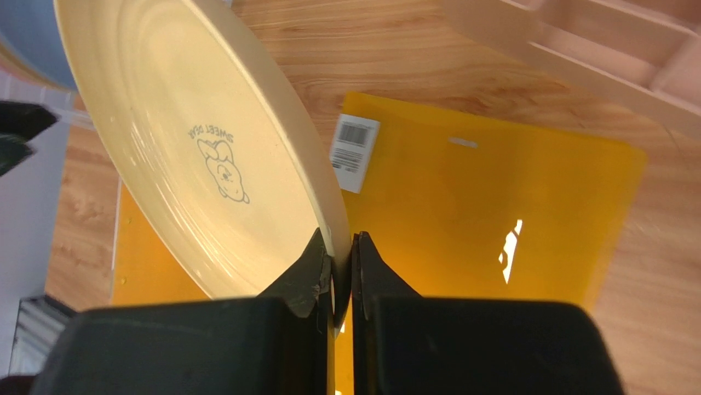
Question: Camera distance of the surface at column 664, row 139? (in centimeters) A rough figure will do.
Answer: Approximately 25 cm

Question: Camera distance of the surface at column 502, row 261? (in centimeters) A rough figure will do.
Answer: Approximately 29 cm

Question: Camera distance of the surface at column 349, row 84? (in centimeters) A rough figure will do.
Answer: Approximately 37 cm

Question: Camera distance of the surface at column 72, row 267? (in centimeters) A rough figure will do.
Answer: Approximately 60 cm

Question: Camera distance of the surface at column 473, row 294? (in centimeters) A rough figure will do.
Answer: Approximately 29 cm

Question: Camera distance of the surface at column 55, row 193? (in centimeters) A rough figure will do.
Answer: Approximately 66 cm

